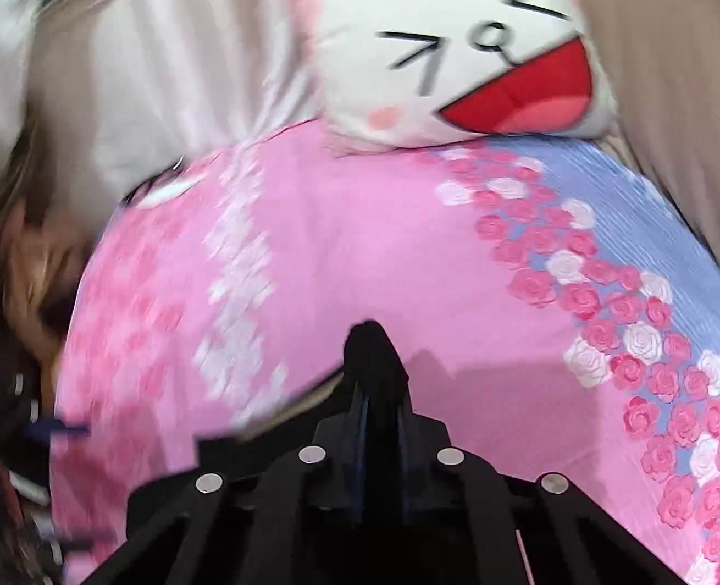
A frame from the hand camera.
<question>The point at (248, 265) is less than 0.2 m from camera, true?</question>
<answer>nope</answer>
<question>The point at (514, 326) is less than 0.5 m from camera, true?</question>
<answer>yep</answer>
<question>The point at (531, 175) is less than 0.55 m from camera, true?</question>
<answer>yep</answer>
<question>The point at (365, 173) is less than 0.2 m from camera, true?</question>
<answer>nope</answer>
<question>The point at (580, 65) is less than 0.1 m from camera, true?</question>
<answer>nope</answer>
